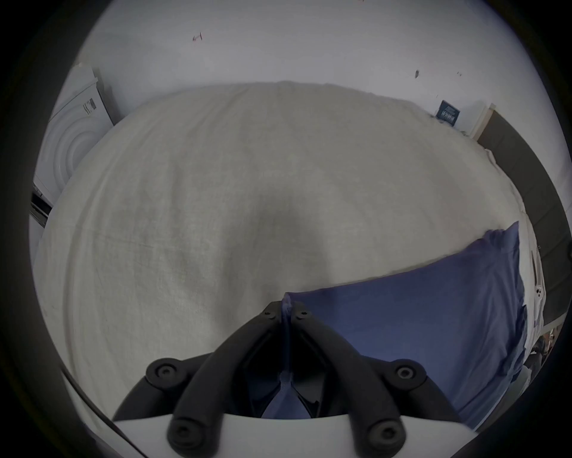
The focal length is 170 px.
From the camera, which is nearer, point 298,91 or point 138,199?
point 138,199

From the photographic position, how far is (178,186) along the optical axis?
18.6cm

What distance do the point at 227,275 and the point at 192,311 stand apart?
0.047 metres

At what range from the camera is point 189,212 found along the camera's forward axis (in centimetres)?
16.9

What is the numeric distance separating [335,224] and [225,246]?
0.110m

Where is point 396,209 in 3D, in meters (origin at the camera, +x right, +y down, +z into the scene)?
(0.137, -0.025, 0.181)

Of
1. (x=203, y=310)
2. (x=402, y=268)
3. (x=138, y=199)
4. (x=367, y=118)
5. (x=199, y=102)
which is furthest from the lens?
(x=199, y=102)

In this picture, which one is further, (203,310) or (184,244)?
(184,244)

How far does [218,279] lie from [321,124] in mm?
299

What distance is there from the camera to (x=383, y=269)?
14.6cm

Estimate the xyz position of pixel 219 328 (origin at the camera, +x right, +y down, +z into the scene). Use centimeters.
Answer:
(-5.6, 8.2, 11.8)

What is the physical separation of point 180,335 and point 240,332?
3.64 inches

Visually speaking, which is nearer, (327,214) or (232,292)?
(232,292)

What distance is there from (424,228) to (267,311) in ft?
0.685

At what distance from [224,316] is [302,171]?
17.9 cm

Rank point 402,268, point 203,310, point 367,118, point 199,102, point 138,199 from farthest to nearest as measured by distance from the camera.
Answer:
point 199,102, point 367,118, point 138,199, point 402,268, point 203,310

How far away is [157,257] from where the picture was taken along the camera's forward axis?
14.2 cm

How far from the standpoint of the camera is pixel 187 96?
1.392 feet

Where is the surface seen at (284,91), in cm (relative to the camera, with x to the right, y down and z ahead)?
(-0.5, -40.2, 38.6)

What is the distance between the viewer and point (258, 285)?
0.450 feet

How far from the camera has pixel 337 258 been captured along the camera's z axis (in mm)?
150

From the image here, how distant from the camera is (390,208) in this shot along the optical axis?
180mm

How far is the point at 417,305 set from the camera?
125 millimetres
